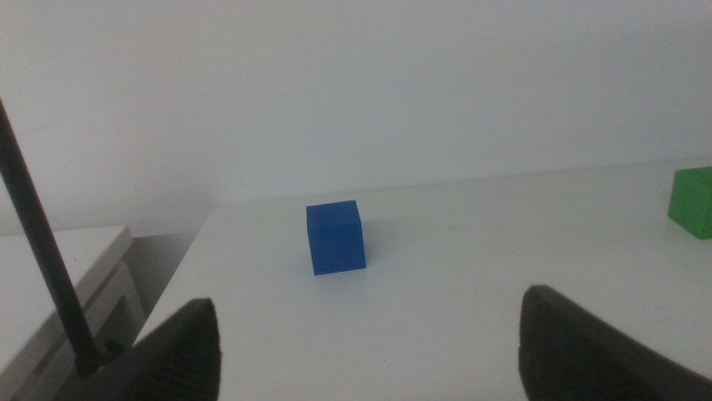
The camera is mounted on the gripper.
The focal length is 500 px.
<question>How far would the fingers have to move in a straight line to touch the thin dark rod at <46, 241>? Report lengths in inches.</question>
<answer>16.0</answer>
